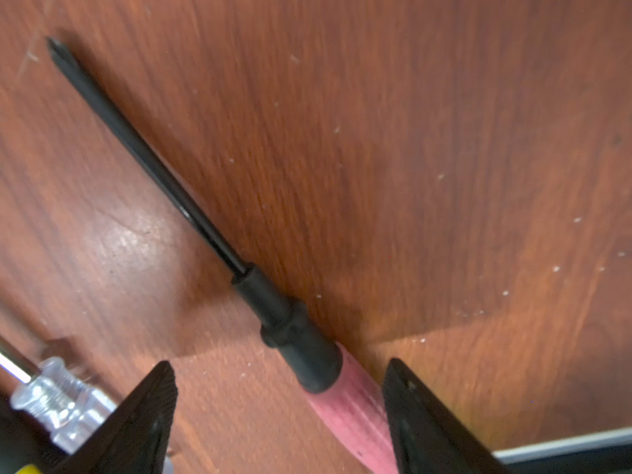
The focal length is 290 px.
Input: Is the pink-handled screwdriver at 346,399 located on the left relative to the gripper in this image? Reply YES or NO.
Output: NO.
